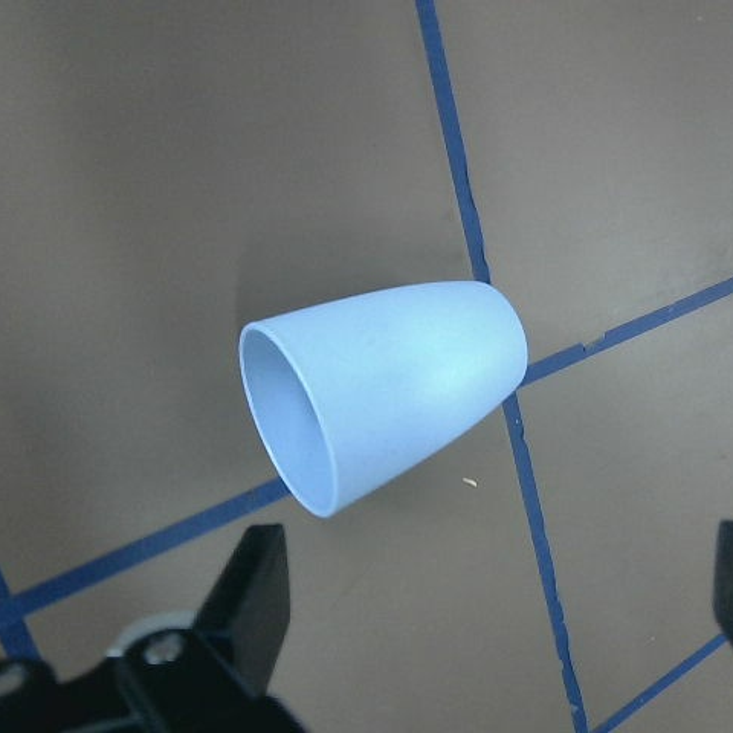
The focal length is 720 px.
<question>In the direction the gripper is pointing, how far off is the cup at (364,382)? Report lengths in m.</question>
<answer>Around 0.097 m forward.</answer>
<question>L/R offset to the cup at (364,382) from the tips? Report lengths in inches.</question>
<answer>1.7 in left, approximately.</answer>
